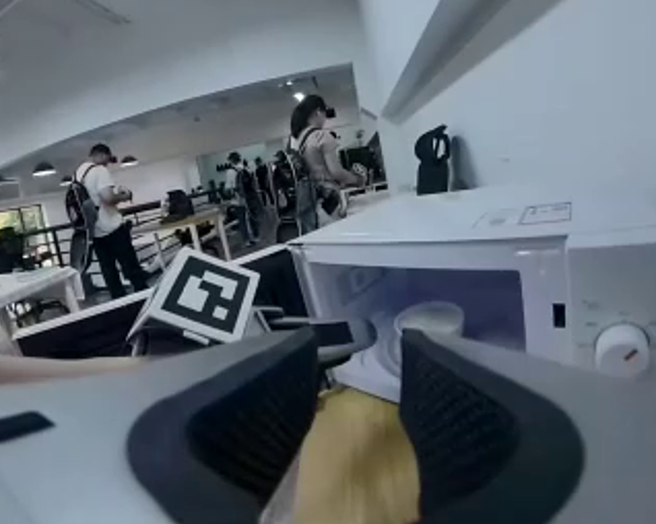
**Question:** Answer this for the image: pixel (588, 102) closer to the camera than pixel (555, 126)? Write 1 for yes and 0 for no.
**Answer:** 1

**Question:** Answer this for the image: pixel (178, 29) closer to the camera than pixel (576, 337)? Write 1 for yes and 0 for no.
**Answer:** 0

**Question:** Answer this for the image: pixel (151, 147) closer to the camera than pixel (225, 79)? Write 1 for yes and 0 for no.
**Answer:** 0

